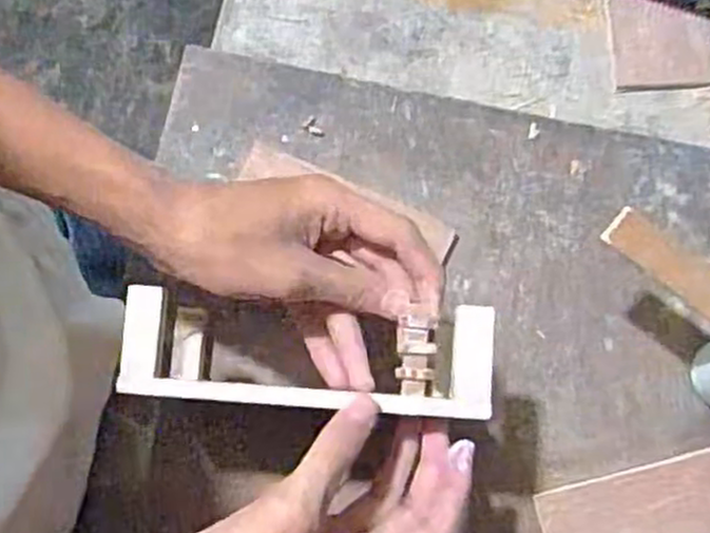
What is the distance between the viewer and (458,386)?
38.8 cm

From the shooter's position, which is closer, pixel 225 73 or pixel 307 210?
pixel 307 210

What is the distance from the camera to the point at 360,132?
537 millimetres

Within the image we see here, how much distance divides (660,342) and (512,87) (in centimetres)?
21.7

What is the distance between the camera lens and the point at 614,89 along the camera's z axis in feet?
1.962

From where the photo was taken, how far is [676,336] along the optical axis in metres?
0.518

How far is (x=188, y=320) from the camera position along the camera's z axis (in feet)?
1.644

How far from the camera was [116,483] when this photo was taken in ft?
1.626

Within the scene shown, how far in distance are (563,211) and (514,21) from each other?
0.170 metres

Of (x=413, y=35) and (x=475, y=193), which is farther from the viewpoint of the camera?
(x=413, y=35)

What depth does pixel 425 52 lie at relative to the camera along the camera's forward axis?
23.82 inches

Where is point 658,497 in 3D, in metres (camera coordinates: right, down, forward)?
(0.187, 0.143, 0.498)

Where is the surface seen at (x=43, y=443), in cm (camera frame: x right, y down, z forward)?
(-14.9, 8.5, 37.0)

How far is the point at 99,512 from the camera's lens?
48.6cm

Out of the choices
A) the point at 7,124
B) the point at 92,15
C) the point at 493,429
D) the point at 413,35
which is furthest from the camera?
the point at 92,15

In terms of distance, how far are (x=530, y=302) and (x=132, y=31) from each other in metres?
1.194

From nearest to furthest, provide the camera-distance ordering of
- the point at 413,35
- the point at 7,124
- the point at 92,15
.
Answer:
the point at 7,124, the point at 413,35, the point at 92,15

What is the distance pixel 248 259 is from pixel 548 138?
0.837ft

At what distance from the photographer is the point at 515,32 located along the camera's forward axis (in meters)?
0.607

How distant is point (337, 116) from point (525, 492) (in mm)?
274

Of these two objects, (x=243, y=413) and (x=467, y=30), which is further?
(x=467, y=30)

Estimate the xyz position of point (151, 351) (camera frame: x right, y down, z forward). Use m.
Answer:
(-0.102, 0.043, 0.390)

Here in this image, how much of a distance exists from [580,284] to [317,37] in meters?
0.272
